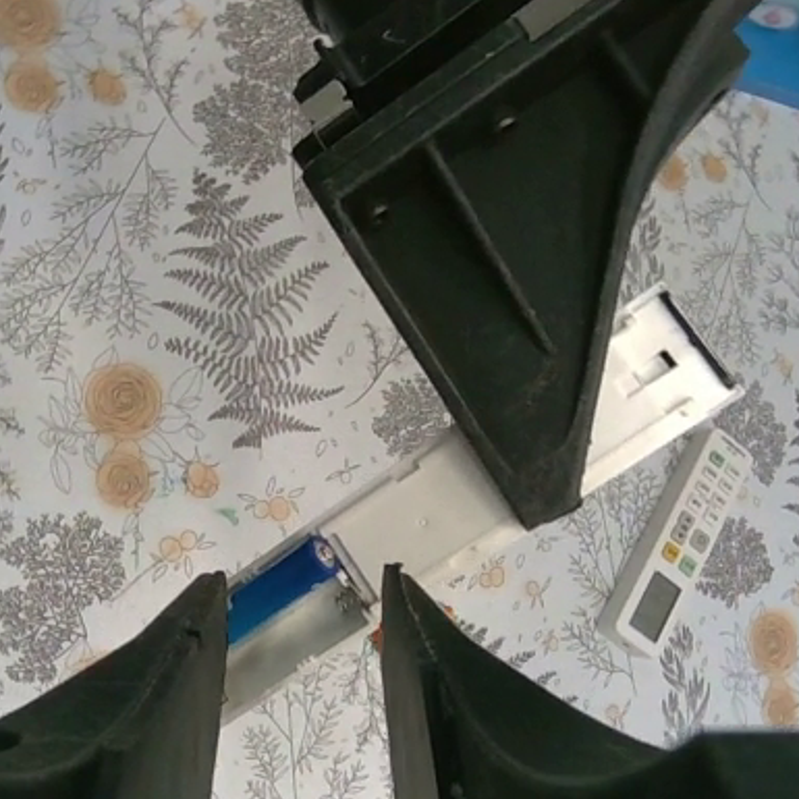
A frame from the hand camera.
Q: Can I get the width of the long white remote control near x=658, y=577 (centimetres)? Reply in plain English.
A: The estimated width of the long white remote control near x=658, y=577 is 3.9cm.
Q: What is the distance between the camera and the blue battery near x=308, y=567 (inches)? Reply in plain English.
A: The blue battery near x=308, y=567 is at a depth of 7.3in.
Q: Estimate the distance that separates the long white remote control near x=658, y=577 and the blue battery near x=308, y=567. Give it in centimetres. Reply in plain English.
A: The actual distance between the long white remote control near x=658, y=577 and the blue battery near x=308, y=567 is close to 35.4cm.
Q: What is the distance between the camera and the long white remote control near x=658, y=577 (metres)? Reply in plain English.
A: The estimated depth of the long white remote control near x=658, y=577 from the camera is 0.473m.
